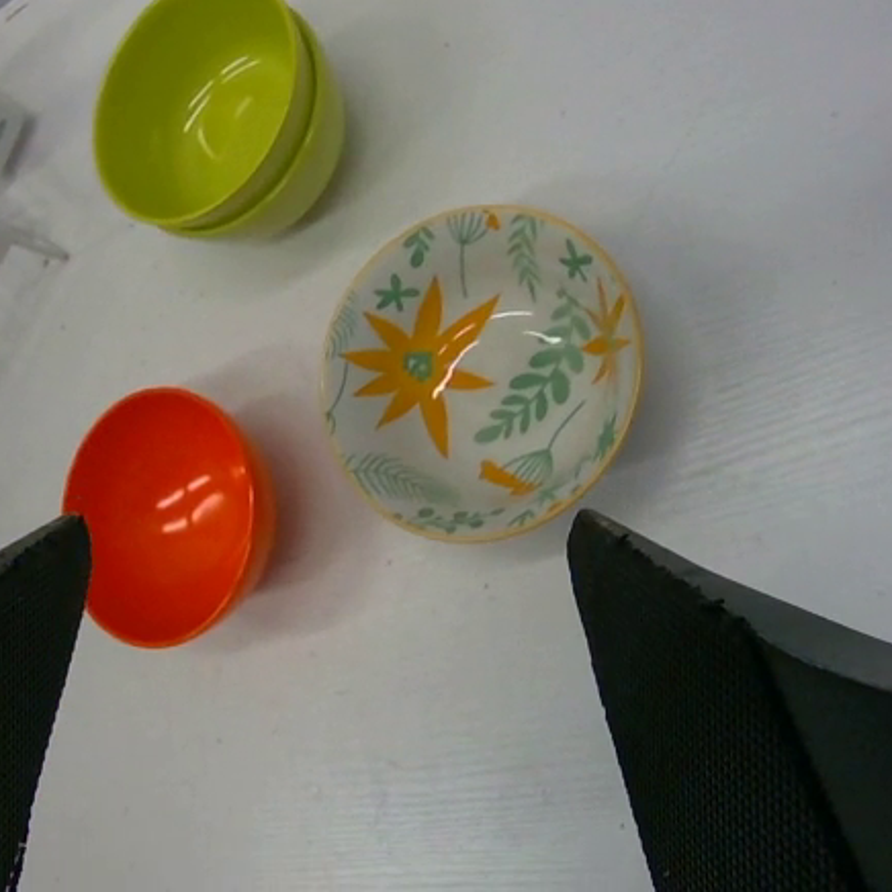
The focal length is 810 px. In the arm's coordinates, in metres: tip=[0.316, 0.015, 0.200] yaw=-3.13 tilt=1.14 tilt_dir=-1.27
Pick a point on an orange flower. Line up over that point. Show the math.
Orange flower: pixel (414, 369)
Spot straight below the gripper: (598, 536)
Offset right in the image ≈ -0.066 m
Offset up in the image ≈ 0.069 m
Image right, in the arm's axes = (cos(yaw), sin(yaw)) = (cos(-3.13), sin(-3.13)) = (-1.000, -0.012)
Image up, in the arm's axes = (-sin(yaw), cos(yaw)) = (0.012, -1.000)
Move = offset right × image right + offset up × image up = -0.066 × (-1.000, -0.012) + 0.069 × (0.012, -1.000) = (0.067, -0.068) m
New position = tip + move = (0.316, 0.015) + (0.067, -0.068) = (0.383, -0.053) m
Length of the move = √(0.067² + (-0.068)²) = 0.095 m
Lined up to begin with (within 0.02 m)? 0.095 ≥ 0.02, so no
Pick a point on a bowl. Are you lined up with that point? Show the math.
Bowl: pixel (481, 369)
Spot straight below the gripper: (598, 536)
Offset right in the image ≈ -0.040 m
Offset up in the image ≈ 0.067 m
Image right, in the arm's axes = (cos(yaw), sin(yaw)) = (cos(-3.13), sin(-3.13)) = (-1.000, -0.012)
Image up, in the arm's axes = (-sin(yaw), cos(yaw)) = (0.012, -1.000)
Move = offset right × image right + offset up × image up = -0.040 × (-1.000, -0.012) + 0.067 × (0.012, -1.000) = (0.041, -0.067) m
New position = tip + move = (0.316, 0.015) + (0.041, -0.067) = (0.357, -0.052) m
Length of the move = √(0.041² + (-0.067)²) = 0.079 m
Lined up (within 0.02 m)? 0.079 ≥ 0.02, so no
